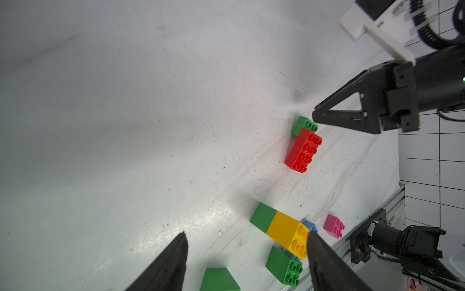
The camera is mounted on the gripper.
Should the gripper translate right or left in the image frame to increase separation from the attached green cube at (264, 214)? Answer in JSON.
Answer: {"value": "left"}
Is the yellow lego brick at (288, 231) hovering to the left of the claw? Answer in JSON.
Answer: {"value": false}
